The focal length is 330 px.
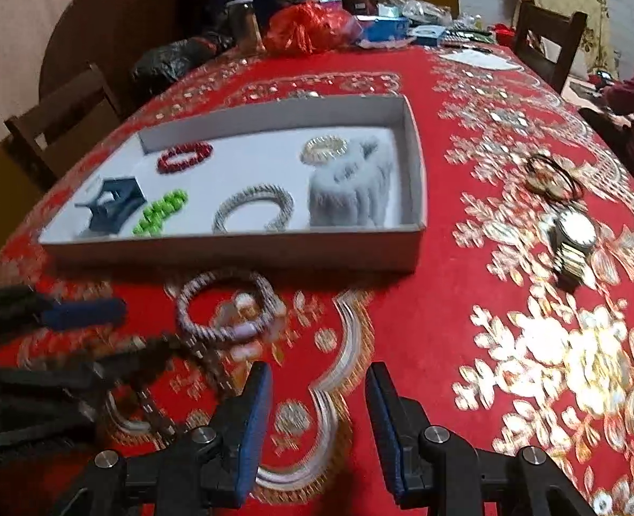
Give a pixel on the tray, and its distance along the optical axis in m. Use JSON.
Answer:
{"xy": [230, 251], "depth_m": 0.198}

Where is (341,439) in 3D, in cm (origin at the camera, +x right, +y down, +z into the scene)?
(1.1, 7.9, 12.9)

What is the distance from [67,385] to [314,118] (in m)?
0.326

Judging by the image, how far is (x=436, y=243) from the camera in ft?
0.659

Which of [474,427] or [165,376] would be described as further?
[165,376]

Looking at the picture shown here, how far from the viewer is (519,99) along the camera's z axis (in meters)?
0.376

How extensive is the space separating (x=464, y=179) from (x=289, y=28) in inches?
25.76

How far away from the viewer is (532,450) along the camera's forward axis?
0.062 metres

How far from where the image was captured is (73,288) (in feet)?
0.757

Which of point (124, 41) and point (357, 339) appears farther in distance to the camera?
point (124, 41)

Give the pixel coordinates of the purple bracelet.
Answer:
(230, 304)

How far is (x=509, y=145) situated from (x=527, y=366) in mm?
240

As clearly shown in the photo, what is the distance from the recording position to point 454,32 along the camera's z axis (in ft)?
2.452

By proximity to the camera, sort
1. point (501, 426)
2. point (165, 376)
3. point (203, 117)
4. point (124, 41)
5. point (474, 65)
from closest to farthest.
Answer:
point (501, 426)
point (165, 376)
point (203, 117)
point (474, 65)
point (124, 41)

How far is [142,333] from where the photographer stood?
0.610 ft

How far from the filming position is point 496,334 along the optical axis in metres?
0.151

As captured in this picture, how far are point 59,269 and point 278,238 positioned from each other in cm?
24.6

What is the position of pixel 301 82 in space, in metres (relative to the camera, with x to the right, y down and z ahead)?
(-0.025, -0.289, 0.490)

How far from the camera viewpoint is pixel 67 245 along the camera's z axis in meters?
0.226

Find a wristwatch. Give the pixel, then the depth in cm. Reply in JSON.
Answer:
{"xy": [573, 240], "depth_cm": 17.1}
